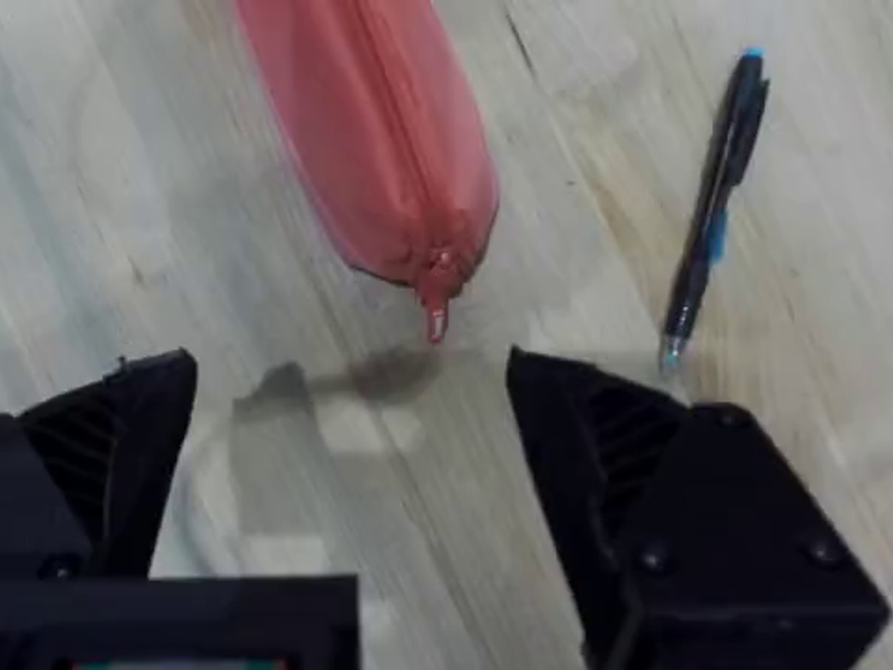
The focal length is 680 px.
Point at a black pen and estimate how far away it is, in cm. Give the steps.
Position in the image: (713, 205)
Edge pixels: (667, 368), (759, 48)
Size in pixels = sqrt((759 - 667)**2 + (368 - 48)**2) = 333 px
Physical size ~ 14.5 cm
Distance from the camera = focal length * physical size / size in pixels = 680 * 14.5 / 333 = 29.6 cm
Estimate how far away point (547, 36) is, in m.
0.31
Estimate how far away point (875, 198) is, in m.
0.30
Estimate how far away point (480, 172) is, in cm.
26.7
